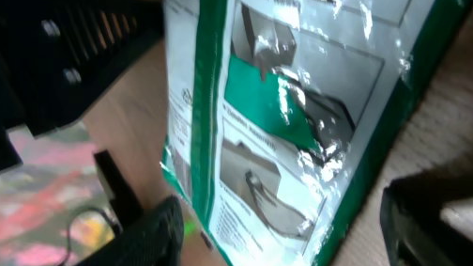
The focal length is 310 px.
### Say how the jaws should travel, in their own frame, to arrive at the green pack at (314, 21). Give it in millimetres.
right: 10 mm, up: 58 mm and forward: 10 mm

